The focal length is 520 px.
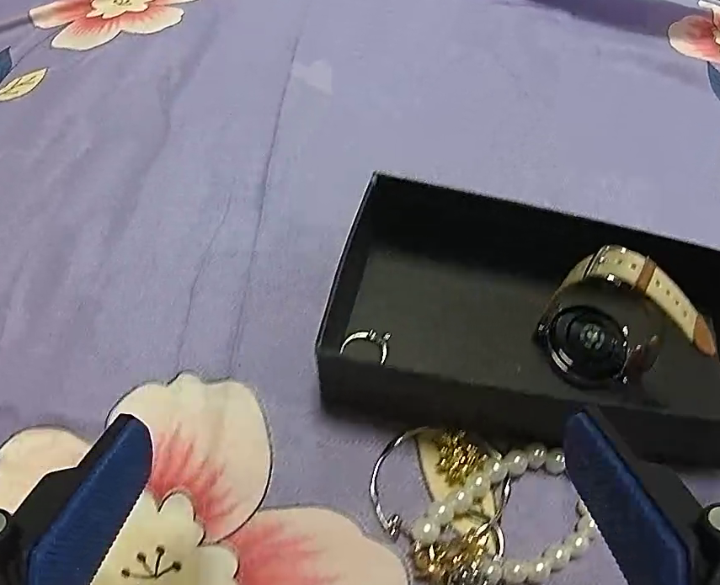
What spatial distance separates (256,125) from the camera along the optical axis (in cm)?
29.7

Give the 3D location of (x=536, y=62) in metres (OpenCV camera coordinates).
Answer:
(0.139, -0.178, 0.359)

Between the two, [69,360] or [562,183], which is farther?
[562,183]

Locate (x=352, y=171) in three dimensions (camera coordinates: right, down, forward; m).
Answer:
(-0.004, -0.067, 0.281)

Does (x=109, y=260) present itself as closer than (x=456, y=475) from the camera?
No

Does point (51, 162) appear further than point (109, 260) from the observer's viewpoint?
Yes

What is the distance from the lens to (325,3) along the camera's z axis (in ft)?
1.284

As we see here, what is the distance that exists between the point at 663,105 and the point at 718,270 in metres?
0.196

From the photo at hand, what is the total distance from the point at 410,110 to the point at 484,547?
0.256m

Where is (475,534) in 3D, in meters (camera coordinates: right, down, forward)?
(0.043, 0.091, 0.175)

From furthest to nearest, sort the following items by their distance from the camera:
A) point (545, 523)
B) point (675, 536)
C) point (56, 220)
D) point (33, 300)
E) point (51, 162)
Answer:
1. point (51, 162)
2. point (56, 220)
3. point (33, 300)
4. point (545, 523)
5. point (675, 536)

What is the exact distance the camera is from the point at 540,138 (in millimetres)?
307

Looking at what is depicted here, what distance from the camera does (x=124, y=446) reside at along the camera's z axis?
99 mm

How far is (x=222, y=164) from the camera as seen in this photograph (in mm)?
274

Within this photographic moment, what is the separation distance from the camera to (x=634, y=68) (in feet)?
1.199

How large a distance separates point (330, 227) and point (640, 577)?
0.697 feet

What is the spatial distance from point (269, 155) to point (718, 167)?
1.028 ft

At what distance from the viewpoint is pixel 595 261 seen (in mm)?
186

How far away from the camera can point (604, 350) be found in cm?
21.4

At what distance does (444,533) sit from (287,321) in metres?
0.110

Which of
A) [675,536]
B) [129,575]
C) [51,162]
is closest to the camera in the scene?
[675,536]

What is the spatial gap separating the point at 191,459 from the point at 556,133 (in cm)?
28.6

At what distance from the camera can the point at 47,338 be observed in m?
0.200
